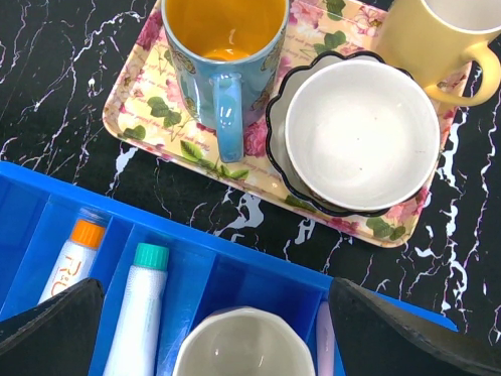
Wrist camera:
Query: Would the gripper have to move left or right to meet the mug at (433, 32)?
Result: right
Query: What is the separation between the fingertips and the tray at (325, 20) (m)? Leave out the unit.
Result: 0.344
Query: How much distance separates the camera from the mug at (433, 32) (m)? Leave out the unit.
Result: 0.281
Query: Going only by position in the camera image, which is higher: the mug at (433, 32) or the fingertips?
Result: the mug at (433, 32)
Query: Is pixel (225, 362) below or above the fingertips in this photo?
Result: below
